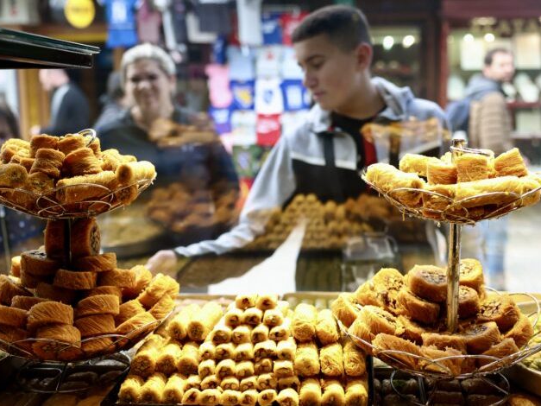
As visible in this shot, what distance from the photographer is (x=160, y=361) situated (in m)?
1.72

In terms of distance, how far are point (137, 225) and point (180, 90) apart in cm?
83

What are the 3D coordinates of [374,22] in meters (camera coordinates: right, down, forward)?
(0.58, -1.01, 3.68)

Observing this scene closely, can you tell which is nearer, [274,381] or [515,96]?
[274,381]

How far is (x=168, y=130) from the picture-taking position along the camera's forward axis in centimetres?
380

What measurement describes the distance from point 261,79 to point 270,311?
2.19 metres

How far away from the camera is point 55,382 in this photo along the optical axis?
185cm

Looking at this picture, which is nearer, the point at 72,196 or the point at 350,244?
the point at 72,196

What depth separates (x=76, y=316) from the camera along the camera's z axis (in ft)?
5.57

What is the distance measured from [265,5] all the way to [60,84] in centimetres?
130

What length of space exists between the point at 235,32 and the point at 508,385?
264 cm

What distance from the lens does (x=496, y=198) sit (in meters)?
1.44

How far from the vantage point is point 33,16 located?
3.82 meters

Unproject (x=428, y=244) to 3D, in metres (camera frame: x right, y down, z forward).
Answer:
(0.90, 0.23, 3.73)

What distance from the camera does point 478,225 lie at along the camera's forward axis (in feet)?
12.8

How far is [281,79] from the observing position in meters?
3.72

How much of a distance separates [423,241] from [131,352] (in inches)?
84.5

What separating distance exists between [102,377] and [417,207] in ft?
3.33

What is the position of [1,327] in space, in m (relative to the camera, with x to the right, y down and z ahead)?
(-0.70, 0.32, 1.68)

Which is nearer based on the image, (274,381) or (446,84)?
(274,381)

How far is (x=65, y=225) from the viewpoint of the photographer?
180cm
